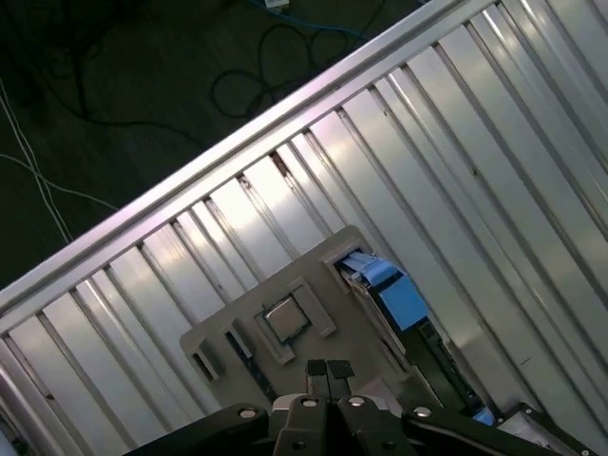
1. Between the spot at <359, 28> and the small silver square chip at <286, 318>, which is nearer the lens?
small silver square chip at <286, 318>
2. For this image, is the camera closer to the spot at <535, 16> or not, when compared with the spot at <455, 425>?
No
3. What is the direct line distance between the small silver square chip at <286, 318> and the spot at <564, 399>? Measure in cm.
30.0
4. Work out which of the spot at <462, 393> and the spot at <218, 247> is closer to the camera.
spot at <462, 393>
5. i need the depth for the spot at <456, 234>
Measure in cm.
38.1
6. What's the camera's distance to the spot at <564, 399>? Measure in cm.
38.3
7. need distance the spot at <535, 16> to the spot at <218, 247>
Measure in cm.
40.3
